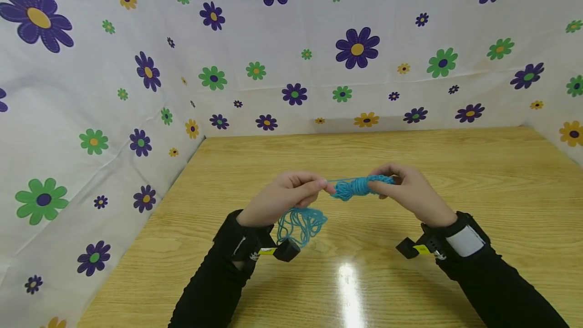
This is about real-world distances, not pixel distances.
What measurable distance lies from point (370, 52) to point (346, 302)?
0.566 m

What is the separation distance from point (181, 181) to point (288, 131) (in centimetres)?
35.2

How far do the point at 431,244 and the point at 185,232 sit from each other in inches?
18.44

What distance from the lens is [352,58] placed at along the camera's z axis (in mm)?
555

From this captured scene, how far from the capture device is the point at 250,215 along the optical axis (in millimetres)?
293

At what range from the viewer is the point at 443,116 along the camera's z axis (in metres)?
0.660

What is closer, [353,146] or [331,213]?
[331,213]

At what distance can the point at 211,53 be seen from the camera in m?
0.595

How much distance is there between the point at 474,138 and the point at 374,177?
0.482 metres

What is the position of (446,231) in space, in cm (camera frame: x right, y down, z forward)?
(18.4, 9.6, 29.5)

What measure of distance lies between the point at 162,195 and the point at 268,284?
0.384 metres

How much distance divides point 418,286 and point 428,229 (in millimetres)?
126

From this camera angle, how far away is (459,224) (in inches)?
11.56

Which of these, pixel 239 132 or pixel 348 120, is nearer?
pixel 348 120

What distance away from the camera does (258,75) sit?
2.018 feet

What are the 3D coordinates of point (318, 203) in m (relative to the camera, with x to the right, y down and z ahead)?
(0.041, 0.102, 0.533)

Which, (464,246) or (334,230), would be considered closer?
(464,246)

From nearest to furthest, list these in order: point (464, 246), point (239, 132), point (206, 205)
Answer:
point (464, 246)
point (206, 205)
point (239, 132)

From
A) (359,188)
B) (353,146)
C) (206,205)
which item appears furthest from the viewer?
(353,146)

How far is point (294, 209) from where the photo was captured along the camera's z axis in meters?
0.346

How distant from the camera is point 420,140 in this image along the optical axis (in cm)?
67.2

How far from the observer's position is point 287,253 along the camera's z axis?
1.039 feet

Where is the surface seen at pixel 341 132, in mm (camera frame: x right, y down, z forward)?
(126, -108, 728)
